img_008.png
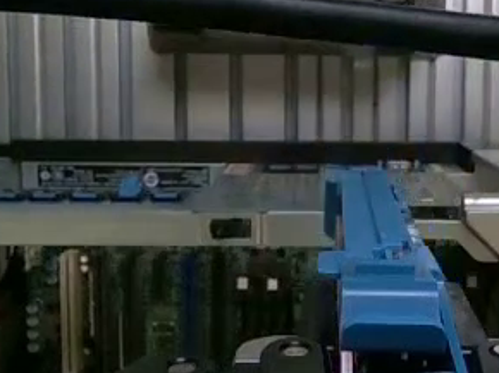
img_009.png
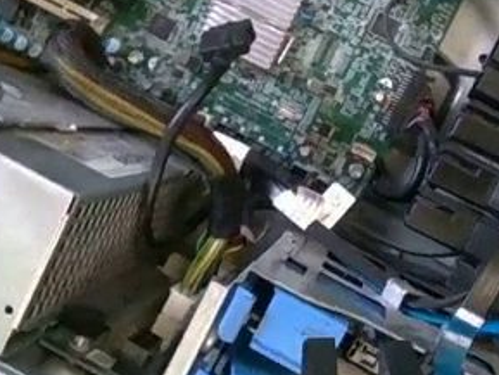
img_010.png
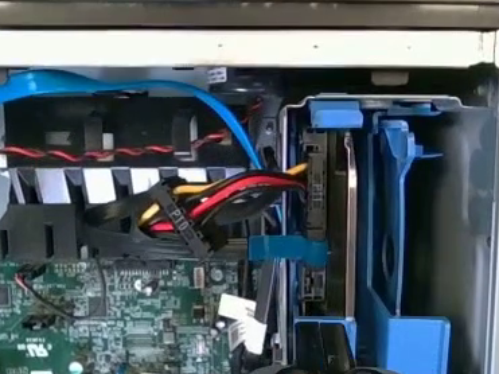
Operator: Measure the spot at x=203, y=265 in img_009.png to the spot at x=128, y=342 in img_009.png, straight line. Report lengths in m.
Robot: 0.053 meters.
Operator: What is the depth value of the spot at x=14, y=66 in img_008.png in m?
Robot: 0.494 meters.
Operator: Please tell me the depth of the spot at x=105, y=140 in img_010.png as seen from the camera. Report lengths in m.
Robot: 0.229 meters.
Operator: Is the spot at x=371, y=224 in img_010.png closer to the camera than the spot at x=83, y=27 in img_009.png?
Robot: Yes.
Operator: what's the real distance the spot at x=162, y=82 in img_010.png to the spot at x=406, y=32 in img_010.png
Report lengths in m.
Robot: 0.086 meters.
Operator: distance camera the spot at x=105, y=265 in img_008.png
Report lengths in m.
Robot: 0.495 meters.
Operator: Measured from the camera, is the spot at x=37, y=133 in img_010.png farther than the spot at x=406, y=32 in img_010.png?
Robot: Yes.
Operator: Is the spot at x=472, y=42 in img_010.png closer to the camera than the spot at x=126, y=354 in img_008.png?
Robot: Yes.
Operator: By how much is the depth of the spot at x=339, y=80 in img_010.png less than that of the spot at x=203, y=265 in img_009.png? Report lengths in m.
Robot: 0.122 meters.
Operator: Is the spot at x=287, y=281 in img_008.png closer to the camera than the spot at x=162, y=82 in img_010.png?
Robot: No.
